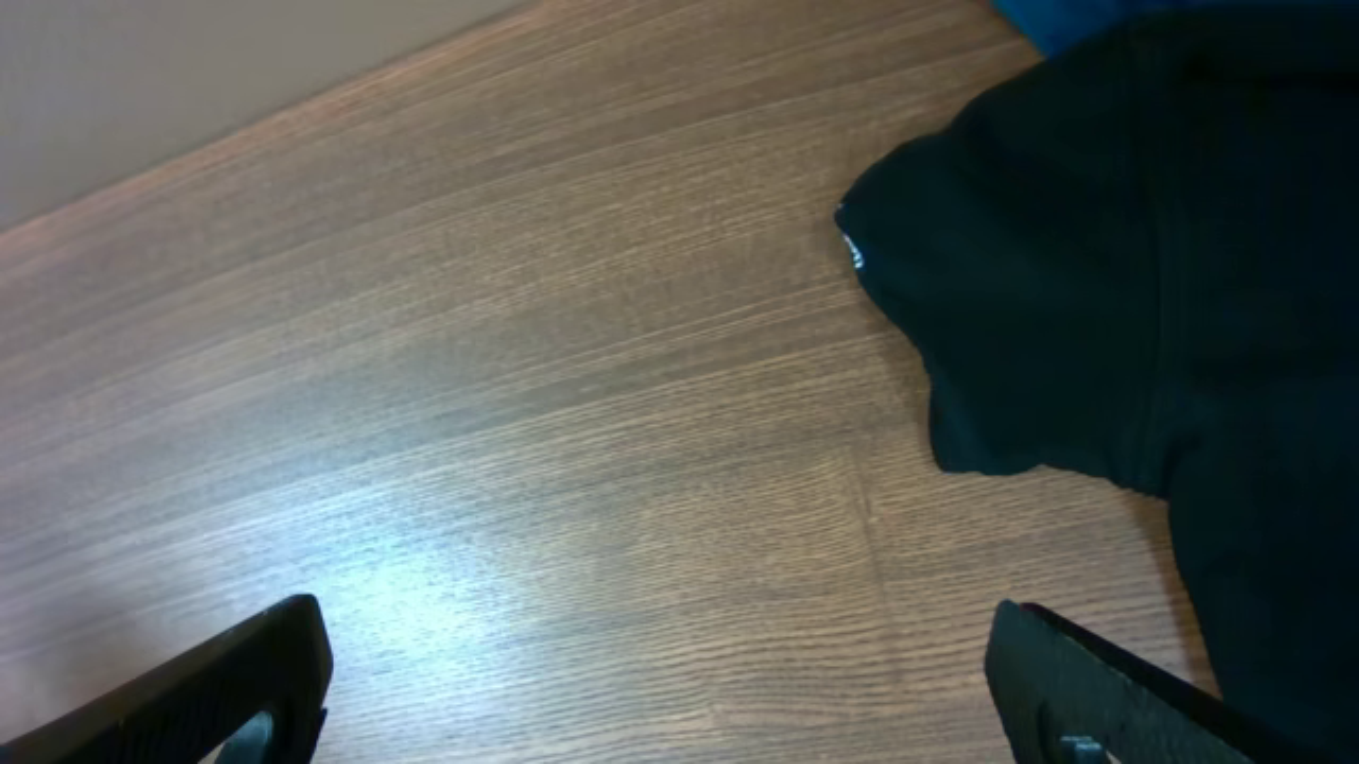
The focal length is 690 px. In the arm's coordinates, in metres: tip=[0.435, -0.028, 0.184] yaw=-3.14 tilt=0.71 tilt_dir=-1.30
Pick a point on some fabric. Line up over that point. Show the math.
Fabric: pixel (1101, 236)
Where the gripper would land: (783, 585)
Error right in the picture ≈ 0.126 m
Error up in the picture ≈ 0.129 m
Picture right, in the arm's axes = (cos(yaw), sin(yaw)) = (cos(-3.14), sin(-3.14)) = (-1.000, -0.002)
Picture up, in the arm's axes = (-sin(yaw), cos(yaw)) = (0.002, -1.000)
Move = error right × picture right + error up × picture up = 0.126 × (-1.000, -0.002) + 0.129 × (0.002, -1.000) = (-0.126, -0.129) m
Target = tip + move = (0.435, -0.028) + (-0.126, -0.129) = (0.309, -0.157) m
Distance to move = √((-0.126)² + (-0.129)²) = 0.180 m
Lined up to begin with (within 0.02 m)? 0.180 ≥ 0.02, so no
